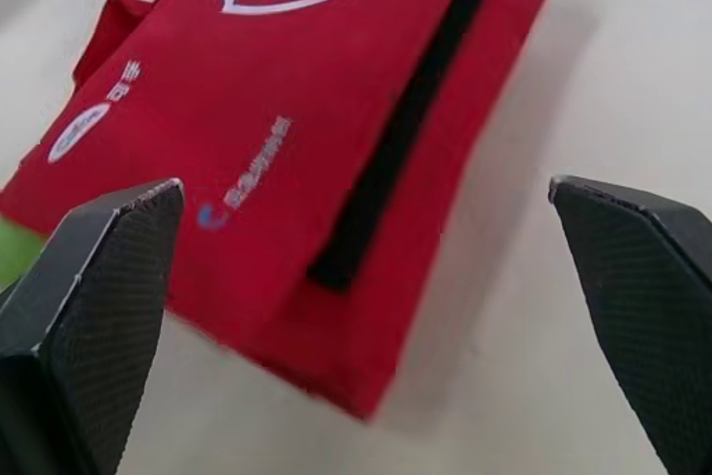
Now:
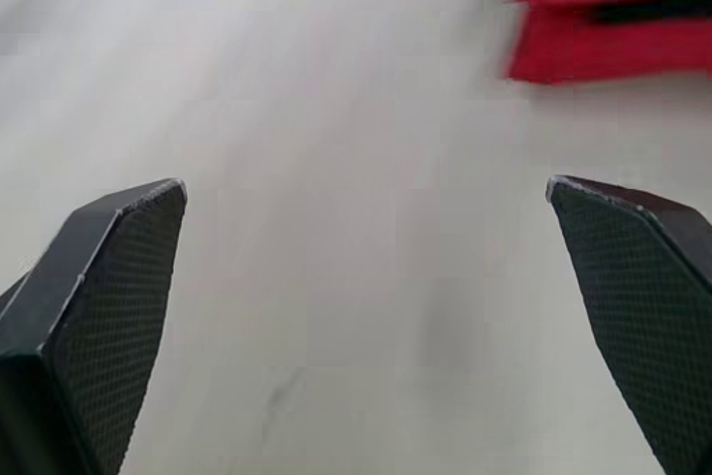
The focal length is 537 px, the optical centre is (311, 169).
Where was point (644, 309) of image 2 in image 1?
on the gripper
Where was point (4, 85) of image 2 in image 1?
hidden
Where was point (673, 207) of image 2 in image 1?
on the gripper
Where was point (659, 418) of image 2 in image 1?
on the gripper
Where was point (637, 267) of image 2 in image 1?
on the gripper
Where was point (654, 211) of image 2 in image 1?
on the gripper
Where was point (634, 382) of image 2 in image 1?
on the gripper
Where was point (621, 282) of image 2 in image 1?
on the gripper
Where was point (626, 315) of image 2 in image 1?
on the gripper
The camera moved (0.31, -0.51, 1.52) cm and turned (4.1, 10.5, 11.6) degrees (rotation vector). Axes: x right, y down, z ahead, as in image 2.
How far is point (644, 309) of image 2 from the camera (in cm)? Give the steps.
Match in image 1: it moves with the camera, so can't triangulate
Depth ≈ 7.2 cm
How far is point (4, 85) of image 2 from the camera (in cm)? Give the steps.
Match in image 1: hidden, so can't triangulate
Depth ≈ 29.5 cm
